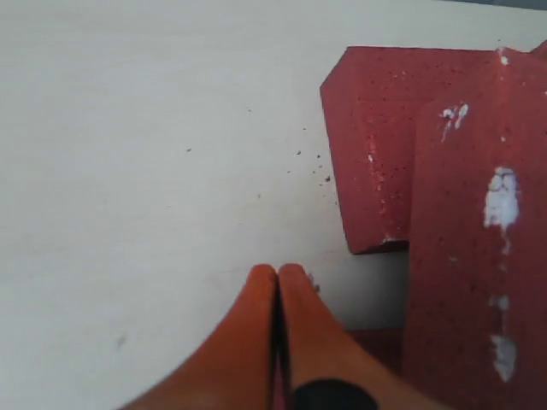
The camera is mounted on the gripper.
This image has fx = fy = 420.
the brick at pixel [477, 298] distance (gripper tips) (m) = 0.058
